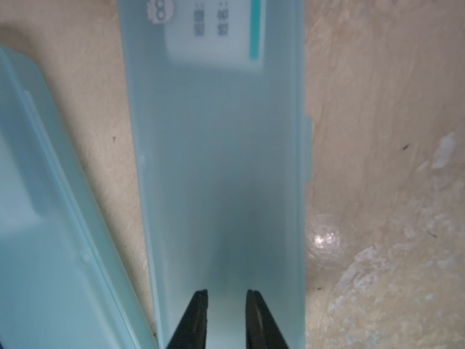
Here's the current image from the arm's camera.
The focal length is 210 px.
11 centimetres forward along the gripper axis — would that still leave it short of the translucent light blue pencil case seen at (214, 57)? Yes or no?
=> No
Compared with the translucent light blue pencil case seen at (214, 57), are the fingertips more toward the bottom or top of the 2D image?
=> Bottom
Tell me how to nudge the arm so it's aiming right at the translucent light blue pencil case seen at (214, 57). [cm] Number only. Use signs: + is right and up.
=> (-0.7, 9.4)
